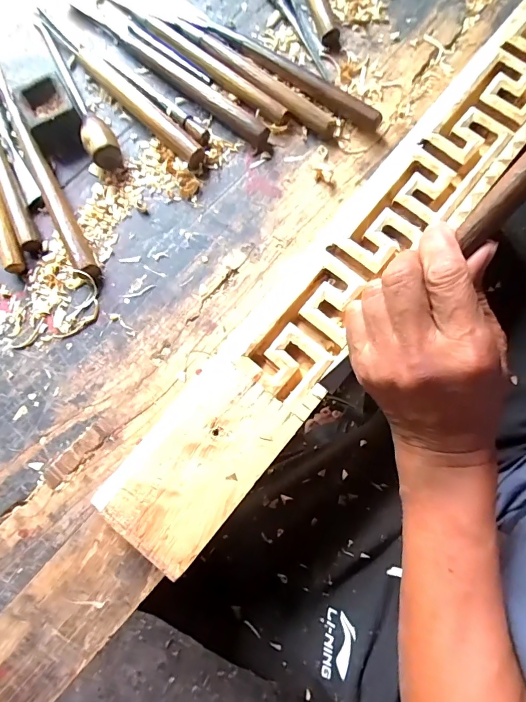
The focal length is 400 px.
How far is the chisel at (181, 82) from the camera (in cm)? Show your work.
Edge pixels: (77, 0), (270, 146)
True size ≈ 22.6 cm
Apparent size = √((270 - 77)² + (146 - 0)²) = 242 px
Depth = focal length · true size / apparent size = 400 · 22.6 / 242 = 37.4 cm
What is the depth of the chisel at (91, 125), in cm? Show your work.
Edge pixels: (34, 24), (123, 166)
True size ≈ 15.4 cm
Apparent size = √((123 - 34)² + (166 - 24)²) = 168 px
Depth = focal length · true size / apparent size = 400 · 15.4 / 168 = 36.7 cm
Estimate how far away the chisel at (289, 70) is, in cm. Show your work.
Edge pixels: (207, 23), (378, 125)
True size ≈ 18.4 cm
Apparent size = √((378 - 207)² + (125 - 23)²) = 199 px
Depth = focal length · true size / apparent size = 400 · 18.4 / 199 = 37.0 cm
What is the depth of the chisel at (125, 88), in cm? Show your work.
Edge pixels: (35, 22), (200, 170)
True size ≈ 20.5 cm
Apparent size = √((200 - 35)² + (170 - 22)²) = 222 px
Depth = focal length · true size / apparent size = 400 · 20.5 / 222 = 36.9 cm
